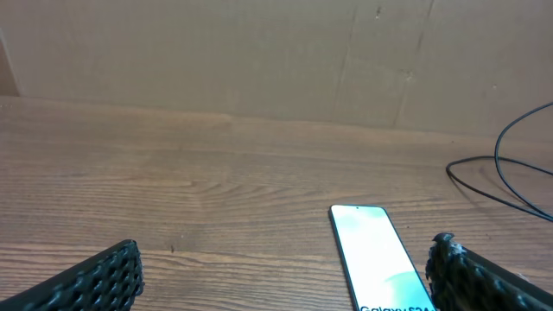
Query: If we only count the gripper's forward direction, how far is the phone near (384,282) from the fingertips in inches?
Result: 4.8
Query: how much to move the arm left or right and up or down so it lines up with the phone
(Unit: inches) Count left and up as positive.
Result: [-4.2, -6.4]
